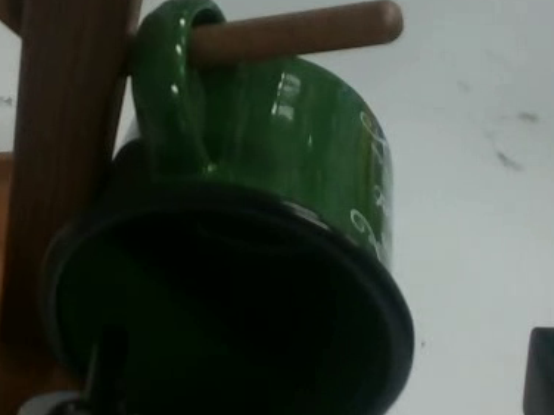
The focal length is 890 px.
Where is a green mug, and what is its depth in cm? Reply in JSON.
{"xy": [230, 245], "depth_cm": 26.0}
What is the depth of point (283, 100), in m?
0.22
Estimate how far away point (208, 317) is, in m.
0.26
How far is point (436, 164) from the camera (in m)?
0.42
